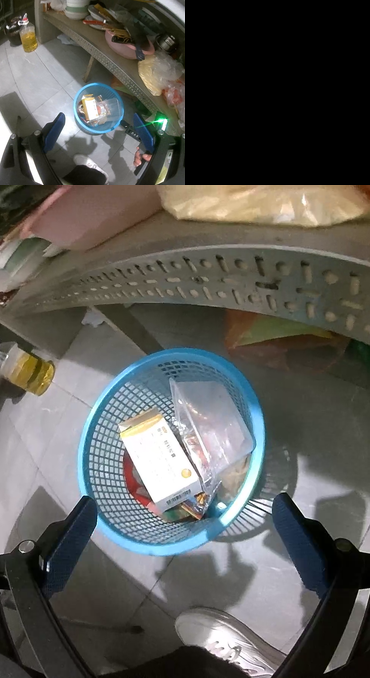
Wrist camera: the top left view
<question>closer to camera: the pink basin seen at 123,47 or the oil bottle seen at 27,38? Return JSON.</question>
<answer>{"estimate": "pink basin"}</answer>
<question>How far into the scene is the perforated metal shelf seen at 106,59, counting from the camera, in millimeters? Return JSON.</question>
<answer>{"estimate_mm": 391}</answer>
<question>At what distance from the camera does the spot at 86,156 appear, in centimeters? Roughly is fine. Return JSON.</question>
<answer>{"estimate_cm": 50}</answer>
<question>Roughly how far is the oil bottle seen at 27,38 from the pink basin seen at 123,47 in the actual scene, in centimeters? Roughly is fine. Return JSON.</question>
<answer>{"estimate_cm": 82}</answer>
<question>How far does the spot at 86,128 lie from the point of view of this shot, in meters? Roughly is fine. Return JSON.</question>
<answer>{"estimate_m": 0.39}</answer>
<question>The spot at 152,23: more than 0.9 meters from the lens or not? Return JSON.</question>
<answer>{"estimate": false}</answer>
